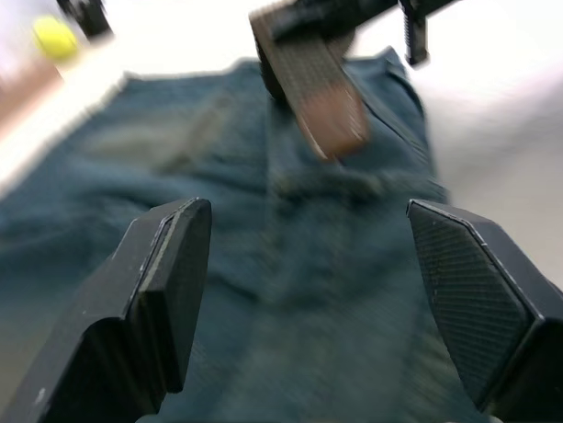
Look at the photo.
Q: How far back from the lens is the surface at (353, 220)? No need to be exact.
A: Roughly 21 centimeters.
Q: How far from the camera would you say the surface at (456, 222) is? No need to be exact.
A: Roughly 8 centimeters.
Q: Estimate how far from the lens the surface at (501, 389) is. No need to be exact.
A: Roughly 6 centimeters.
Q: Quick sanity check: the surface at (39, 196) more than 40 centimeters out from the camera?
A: Nope.
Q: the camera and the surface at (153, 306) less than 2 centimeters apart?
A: Nope.
